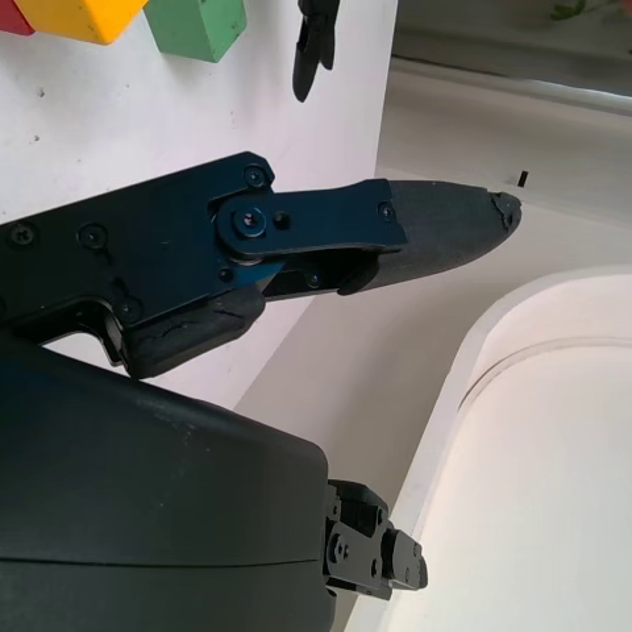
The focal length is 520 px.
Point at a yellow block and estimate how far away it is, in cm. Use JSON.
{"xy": [90, 20], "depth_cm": 20.1}
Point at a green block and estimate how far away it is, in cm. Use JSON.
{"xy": [199, 29], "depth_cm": 33.3}
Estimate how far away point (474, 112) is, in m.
2.169
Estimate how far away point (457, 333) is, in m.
1.341
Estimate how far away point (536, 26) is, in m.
2.140
